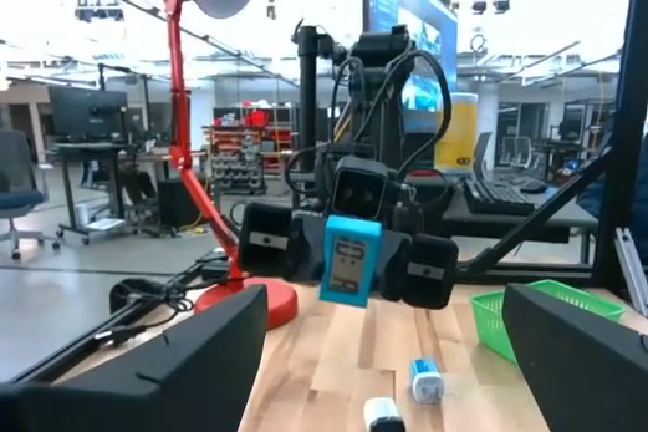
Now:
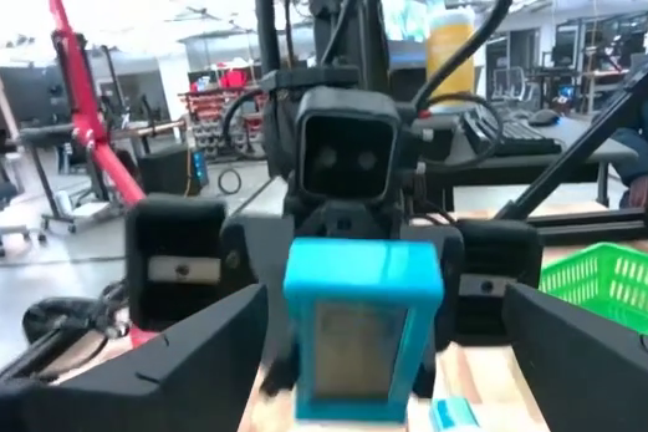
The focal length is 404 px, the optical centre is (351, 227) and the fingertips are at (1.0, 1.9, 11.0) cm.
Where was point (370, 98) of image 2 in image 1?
[374, 165]
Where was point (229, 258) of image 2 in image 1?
[293, 234]
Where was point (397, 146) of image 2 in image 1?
[385, 191]
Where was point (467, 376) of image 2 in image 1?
[438, 356]
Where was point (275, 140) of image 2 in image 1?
[322, 180]
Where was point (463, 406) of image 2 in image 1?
[431, 363]
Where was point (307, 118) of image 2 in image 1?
[340, 171]
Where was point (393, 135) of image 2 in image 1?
[383, 185]
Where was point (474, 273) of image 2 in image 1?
[418, 263]
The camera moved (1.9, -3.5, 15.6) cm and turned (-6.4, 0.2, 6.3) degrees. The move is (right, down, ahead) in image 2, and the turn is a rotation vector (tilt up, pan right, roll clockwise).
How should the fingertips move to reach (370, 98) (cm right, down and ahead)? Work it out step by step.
Same point in image 1: (374, 165)
Lens distortion: too large to triangulate
Estimated depth ≈ 18.3 cm
Right of the camera = (x - centre x) * depth / focal length = (370 - 351) * 18.3 / 404 = 0.9 cm
Down from the camera = (y - centre y) * depth / focal length = (98 - 227) * 18.3 / 404 = -5.8 cm
From the fingertips = (right, down, depth) - fingertips = (0.9, -5.8, 18.3) - (1.0, 1.9, 11.0) = (-0.1, -7.7, 7.3) cm
Between the fingers? no
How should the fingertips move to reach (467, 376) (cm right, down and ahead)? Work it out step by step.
Same point in image 1: (438, 356)
Lens distortion: small
With the camera's turn undone = (438, 356) rotated by (6.4, -0.2, -6.3) degrees = (445, 298)
Disparity in y = 298 - 376 = -78 px
Pixels from centre = 298 - 227 = 71 px
Depth = (focal length * move down - pixels from centre * move ahead) / disparity = (404 * (-3.5) - 71 * 15.6) / (-78) = (-1414 - 1107.6) / (-78) = -2521.6 / (-78) = 32.3 cm
Right of the camera = (x - centre x) * depth / focal length = (467 - 351) * 32.3 / 404 = 9.3 cm
Down from the camera = (y - centre y) * depth / focal length = (376 - 227) * 32.3 / 404 = 11.9 cm
From the fingertips = (right, down, depth) - fingertips = (9.3, 11.9, 32.3) - (1.0, 1.9, 11.0) = (8.3, 10.0, 21.3) cm
Between the fingers? no
